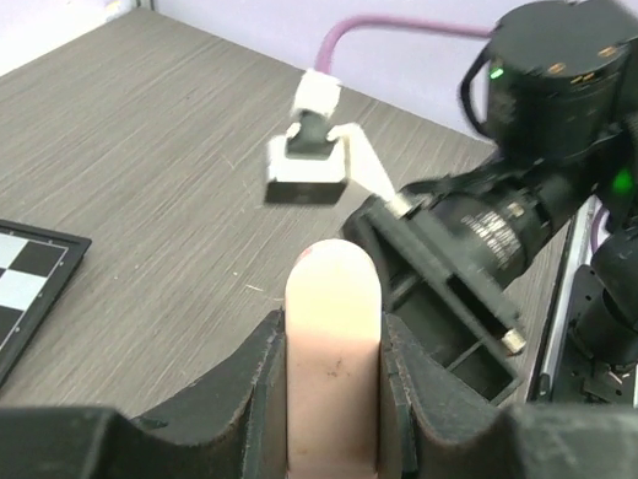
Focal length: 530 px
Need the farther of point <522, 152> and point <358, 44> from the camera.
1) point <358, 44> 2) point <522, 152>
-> 1) point <358, 44>
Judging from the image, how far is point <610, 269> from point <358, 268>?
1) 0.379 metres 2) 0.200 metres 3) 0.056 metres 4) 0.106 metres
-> 1) 0.379 metres
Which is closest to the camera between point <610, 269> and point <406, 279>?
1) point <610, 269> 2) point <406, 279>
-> 2) point <406, 279>
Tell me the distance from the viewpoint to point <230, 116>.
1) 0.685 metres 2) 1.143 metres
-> 1) 0.685 metres
